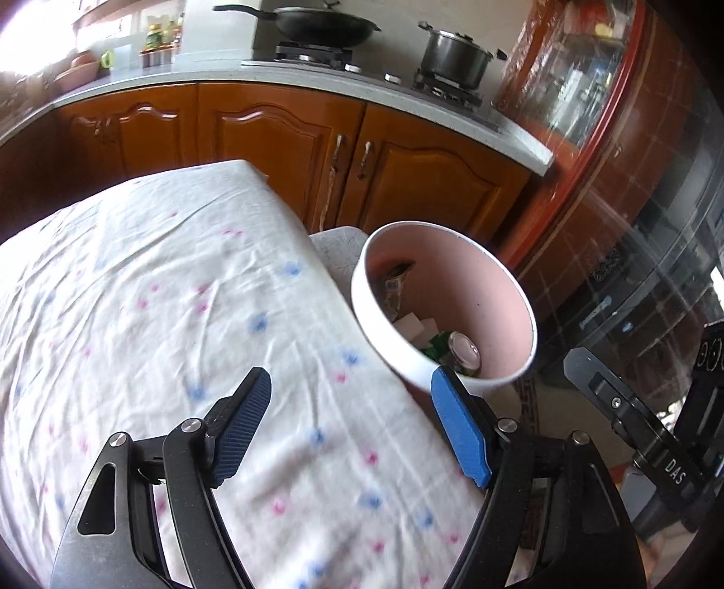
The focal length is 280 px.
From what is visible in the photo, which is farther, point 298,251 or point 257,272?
point 298,251

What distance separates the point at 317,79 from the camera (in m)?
0.44

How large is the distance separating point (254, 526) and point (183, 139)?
32.10 inches

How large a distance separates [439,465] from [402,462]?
2.7cm

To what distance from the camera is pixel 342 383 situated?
180 millimetres

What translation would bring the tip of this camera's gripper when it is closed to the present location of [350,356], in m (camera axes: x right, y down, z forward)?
(0.000, 0.006, 0.063)

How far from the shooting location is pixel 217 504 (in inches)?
4.40

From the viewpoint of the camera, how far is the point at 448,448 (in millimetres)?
167

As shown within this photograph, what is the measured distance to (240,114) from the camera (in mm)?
514

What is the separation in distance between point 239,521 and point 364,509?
73 millimetres

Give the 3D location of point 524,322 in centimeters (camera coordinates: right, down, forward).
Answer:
(18.3, 2.5, 24.9)

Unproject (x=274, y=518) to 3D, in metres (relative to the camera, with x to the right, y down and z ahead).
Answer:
(-0.042, 0.123, 0.115)

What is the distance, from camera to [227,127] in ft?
1.77

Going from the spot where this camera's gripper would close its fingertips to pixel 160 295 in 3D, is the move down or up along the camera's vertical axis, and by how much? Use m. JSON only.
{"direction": "up", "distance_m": 0.037}

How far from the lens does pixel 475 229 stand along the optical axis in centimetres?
68.5

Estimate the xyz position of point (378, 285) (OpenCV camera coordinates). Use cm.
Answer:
(3.0, -1.4, 28.5)

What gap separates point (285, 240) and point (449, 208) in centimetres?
54.1

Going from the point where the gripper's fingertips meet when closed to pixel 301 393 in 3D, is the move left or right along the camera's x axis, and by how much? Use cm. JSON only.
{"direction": "left", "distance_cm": 3.1}

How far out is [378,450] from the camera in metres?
0.15

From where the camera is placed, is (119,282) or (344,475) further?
(119,282)

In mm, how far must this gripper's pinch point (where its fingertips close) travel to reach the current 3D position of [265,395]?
43

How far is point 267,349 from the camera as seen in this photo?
0.18 m

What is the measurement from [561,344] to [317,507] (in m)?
0.54

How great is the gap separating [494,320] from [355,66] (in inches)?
25.11

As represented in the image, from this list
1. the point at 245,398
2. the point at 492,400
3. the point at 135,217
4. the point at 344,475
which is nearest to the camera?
the point at 245,398

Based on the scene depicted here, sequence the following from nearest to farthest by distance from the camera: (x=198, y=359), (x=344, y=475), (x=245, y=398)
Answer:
(x=245, y=398) < (x=344, y=475) < (x=198, y=359)

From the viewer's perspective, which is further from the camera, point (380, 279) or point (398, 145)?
point (398, 145)
